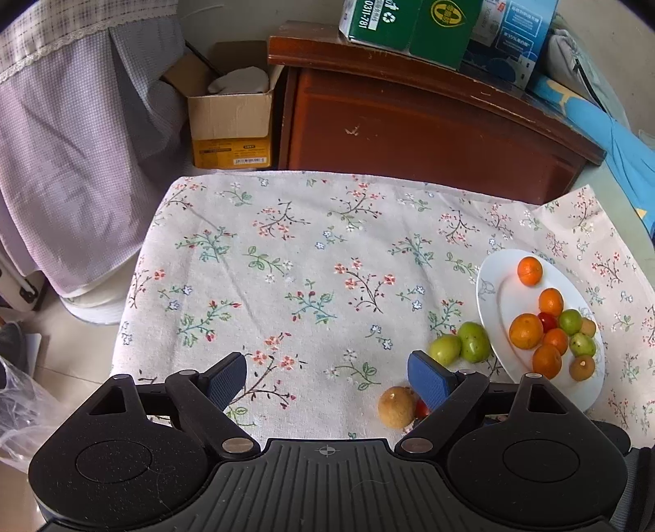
(1) Guess how far the cardboard box near x=229, y=119 is from the lens.
Solution: Roughly 15.1 inches from the viewpoint.
(2) Say the depth of the dark wooden cabinet near x=409, y=123.
Solution: I'd say 11.6 inches.
(3) Of point x=309, y=104 and point x=319, y=181, is the latter farther from the camera? Answer yes or no.
Solution: yes
(4) Estimate how far from the lens point x=152, y=196 is.
Solution: Roughly 15.8 inches.
